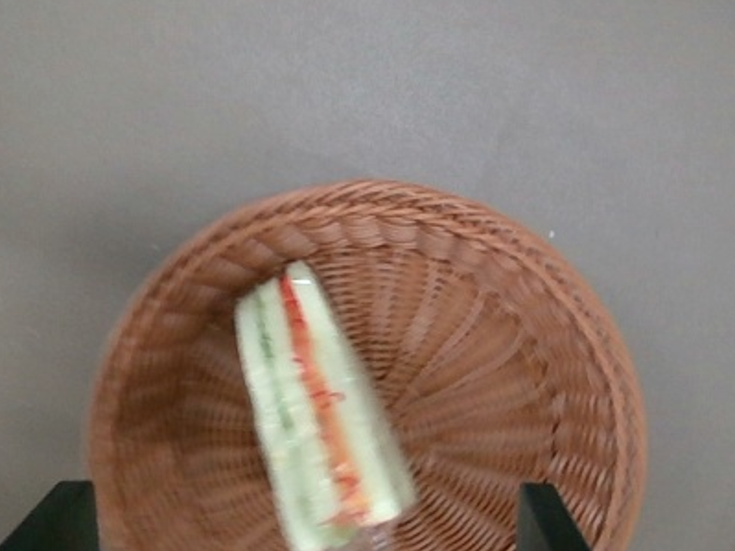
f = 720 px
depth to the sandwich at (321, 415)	0.327 metres
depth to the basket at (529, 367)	0.411 metres
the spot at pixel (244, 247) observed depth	0.367 metres
